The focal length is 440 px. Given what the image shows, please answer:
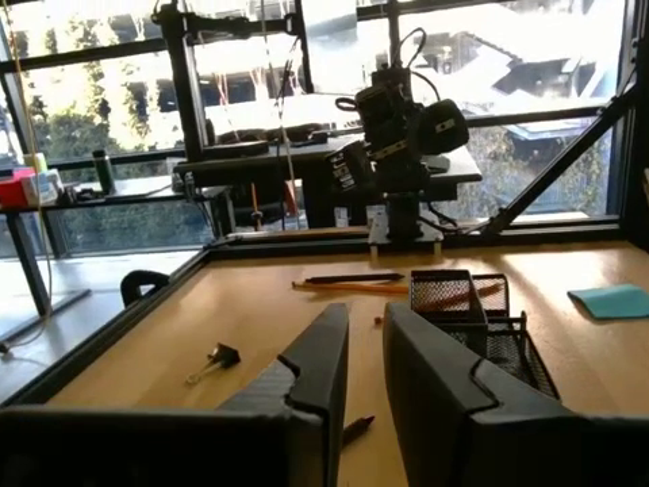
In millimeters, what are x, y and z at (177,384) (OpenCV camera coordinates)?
(-148, 142, 438)

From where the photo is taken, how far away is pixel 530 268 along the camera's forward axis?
2.040 feet

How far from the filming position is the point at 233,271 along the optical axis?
754 millimetres

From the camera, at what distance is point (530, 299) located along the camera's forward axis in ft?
1.738

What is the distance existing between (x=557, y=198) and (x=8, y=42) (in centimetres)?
399.8

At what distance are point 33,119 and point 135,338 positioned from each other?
3538 millimetres

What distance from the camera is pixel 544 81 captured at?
276.9 cm

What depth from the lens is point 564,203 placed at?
105.70 inches

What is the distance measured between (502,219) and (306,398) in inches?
28.39

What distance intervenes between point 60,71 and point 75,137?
471 mm

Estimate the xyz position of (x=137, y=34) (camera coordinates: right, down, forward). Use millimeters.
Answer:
(-1307, -1457, 3046)

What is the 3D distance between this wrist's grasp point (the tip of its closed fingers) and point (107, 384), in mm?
435

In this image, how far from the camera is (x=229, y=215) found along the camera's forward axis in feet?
7.794

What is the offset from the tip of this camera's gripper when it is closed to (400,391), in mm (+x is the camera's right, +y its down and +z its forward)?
(5, 10, -21)

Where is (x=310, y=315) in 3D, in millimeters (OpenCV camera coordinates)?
(-18, 92, 555)

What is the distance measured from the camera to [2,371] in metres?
2.127

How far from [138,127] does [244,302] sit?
9.881 feet

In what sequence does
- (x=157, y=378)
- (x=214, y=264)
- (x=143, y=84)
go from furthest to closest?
(x=143, y=84)
(x=214, y=264)
(x=157, y=378)

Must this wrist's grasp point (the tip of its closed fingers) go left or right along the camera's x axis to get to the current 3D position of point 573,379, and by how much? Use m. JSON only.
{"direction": "right", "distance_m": 0.208}

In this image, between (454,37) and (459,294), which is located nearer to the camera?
(459,294)

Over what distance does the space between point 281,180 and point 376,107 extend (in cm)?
55.9

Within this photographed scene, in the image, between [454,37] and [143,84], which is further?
[143,84]

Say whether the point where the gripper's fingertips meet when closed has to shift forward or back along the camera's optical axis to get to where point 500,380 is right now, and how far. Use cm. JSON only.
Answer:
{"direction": "back", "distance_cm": 4.3}

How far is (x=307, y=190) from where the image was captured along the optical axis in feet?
3.590

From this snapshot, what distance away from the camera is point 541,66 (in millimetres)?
2749

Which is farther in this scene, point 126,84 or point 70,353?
point 126,84

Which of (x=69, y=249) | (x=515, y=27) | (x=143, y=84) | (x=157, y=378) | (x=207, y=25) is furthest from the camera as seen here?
(x=69, y=249)
